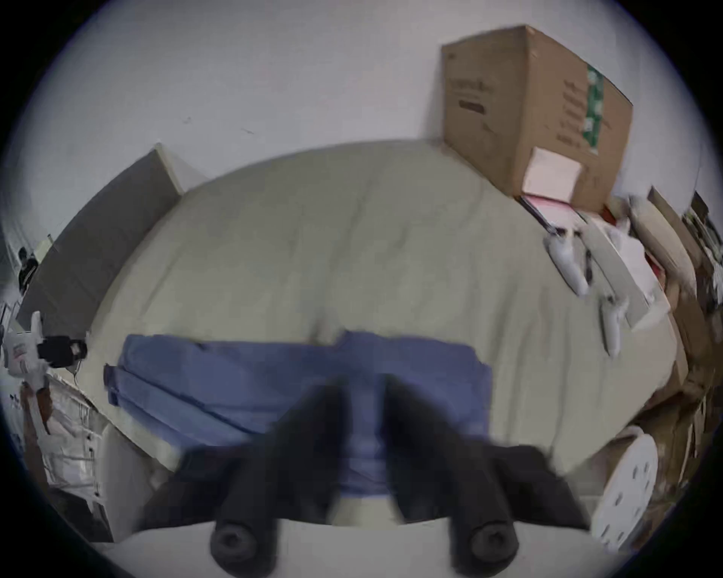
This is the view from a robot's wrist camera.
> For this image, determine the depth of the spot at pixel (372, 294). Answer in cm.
30.7
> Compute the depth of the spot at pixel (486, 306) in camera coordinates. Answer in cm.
27.4
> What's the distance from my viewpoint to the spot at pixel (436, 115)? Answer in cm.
75.1
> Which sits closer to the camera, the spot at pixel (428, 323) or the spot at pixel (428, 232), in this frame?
spot at pixel (428, 323)
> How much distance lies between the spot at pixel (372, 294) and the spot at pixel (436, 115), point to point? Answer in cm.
99.4
